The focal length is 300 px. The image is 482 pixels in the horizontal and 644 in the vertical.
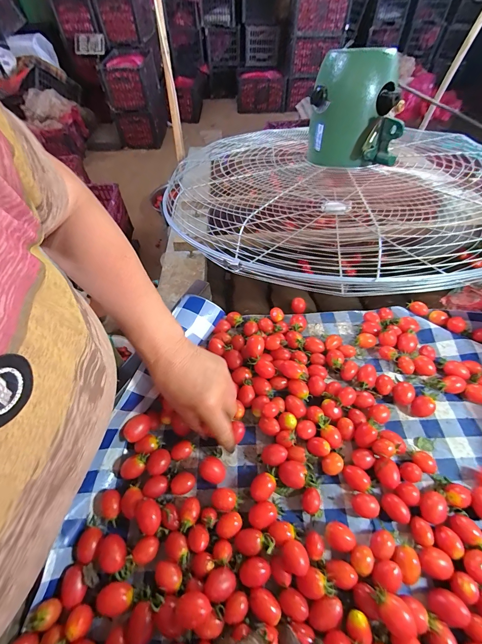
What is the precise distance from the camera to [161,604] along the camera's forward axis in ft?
0.897

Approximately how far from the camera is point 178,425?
386 mm

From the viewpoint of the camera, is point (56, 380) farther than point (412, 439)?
No

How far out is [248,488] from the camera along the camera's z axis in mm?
352

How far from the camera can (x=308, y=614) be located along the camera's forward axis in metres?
0.276

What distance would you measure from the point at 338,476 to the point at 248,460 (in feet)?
0.363

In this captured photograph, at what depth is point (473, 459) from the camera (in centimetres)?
36.6

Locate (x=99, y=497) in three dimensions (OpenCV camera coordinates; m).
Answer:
(-0.162, 0.202, 0.341)

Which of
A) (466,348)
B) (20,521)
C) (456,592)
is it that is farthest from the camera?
(466,348)

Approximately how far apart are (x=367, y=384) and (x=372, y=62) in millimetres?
525

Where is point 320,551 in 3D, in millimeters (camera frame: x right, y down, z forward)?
(83, 240, 311)

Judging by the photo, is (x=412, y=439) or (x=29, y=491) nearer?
(x=29, y=491)

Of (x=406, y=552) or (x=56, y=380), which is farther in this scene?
(x=406, y=552)

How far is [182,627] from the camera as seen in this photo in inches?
10.34

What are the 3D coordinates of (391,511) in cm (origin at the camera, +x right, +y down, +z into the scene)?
(16.7, 20.9, 32.8)

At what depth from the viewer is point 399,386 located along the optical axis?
0.418m

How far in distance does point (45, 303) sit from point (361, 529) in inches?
14.83

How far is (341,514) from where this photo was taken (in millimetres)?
337

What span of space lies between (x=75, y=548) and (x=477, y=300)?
612mm

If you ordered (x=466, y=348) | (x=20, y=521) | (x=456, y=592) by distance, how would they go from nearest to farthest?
(x=20, y=521), (x=456, y=592), (x=466, y=348)

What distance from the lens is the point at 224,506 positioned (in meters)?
0.328

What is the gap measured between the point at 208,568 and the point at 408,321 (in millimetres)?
436

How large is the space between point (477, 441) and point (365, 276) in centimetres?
40.8
